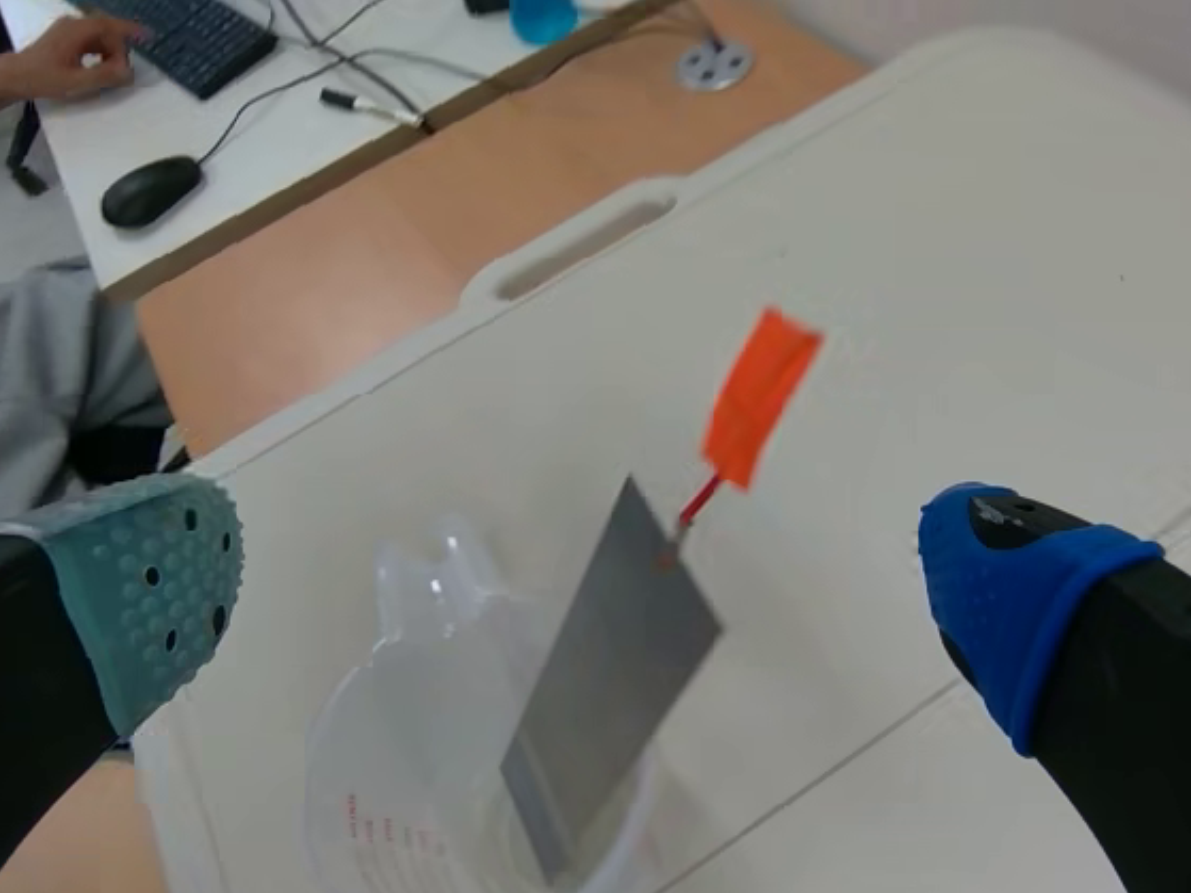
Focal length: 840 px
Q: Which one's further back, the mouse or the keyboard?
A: keyboard
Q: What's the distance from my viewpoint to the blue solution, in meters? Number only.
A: 0.862
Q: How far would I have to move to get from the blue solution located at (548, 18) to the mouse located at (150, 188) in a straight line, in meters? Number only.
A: 0.438
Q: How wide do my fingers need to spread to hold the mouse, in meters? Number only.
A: 0.051
